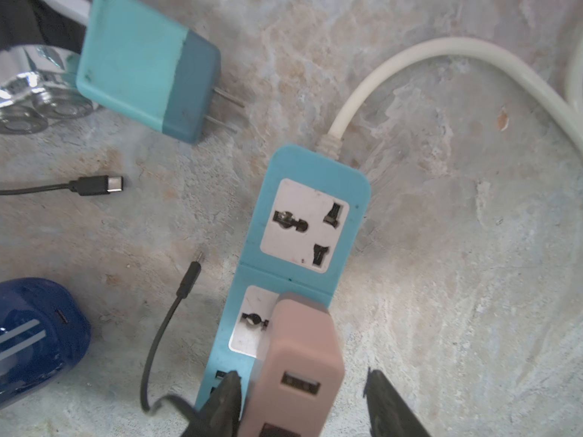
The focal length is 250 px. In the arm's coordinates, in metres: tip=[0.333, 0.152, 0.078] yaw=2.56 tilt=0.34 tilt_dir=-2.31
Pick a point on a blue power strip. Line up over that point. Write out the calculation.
Blue power strip: at (265, 272)
Going straight down, the gripper lands at: (304, 382)
Offset right in the image ~ -0.018 m
Offset up in the image ~ 0.031 m
Image right, in the arm's axes = (cos(yaw), sin(yaw)) = (cos(2.56), sin(2.56)) = (-0.836, 0.549)
Image up, in the arm's axes = (-sin(yaw), cos(yaw)) = (-0.549, -0.836)
Move = offset right * image right + offset up * image up = -0.018 * (-0.836, 0.549) + 0.031 * (-0.549, -0.836) = (-0.002, -0.036) m
New position = tip + move = (0.333, 0.152) + (-0.002, -0.036) = (0.331, 0.116) m
Length of the move = sqrt((-0.002)**2 + (-0.036)**2) = 0.036 m
Lined up before the move (within 0.02 m)? 0.036 >= 0.02, so no
